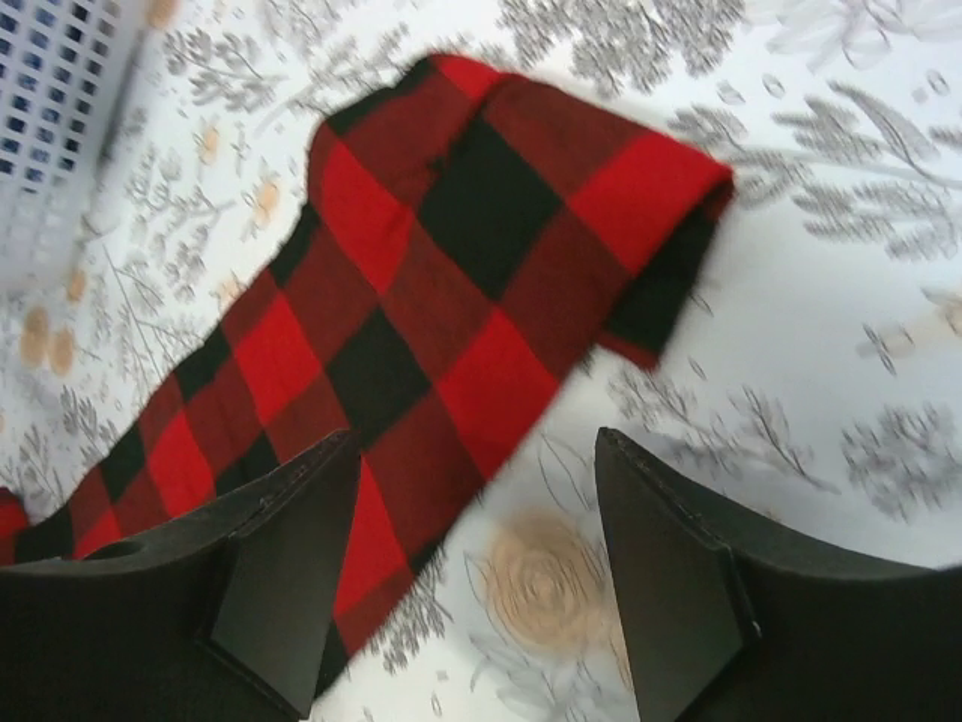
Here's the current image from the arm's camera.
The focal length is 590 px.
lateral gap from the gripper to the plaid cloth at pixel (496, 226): right: 5 mm
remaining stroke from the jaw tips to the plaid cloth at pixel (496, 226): 59 mm
